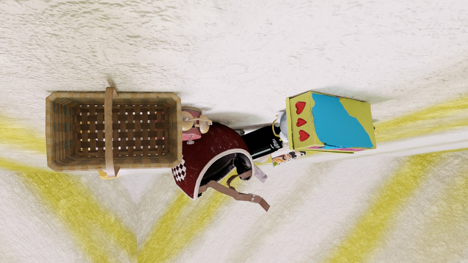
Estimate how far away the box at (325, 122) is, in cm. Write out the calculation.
Edges: (286, 119), (373, 124)
Real size ≈ 19.7 cm
Size in the image = √((373 − 286)² + (124 − 119)²) = 87 px
Focal length ≈ 340 px
Distance from the camera = focal length × real size ÷ size in the image = 340 × 19.7 ÷ 87 = 77.0 cm
